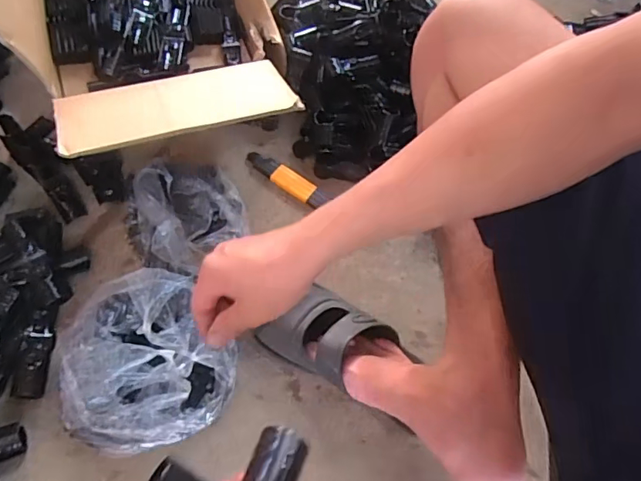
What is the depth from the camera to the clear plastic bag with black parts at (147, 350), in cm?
59.2
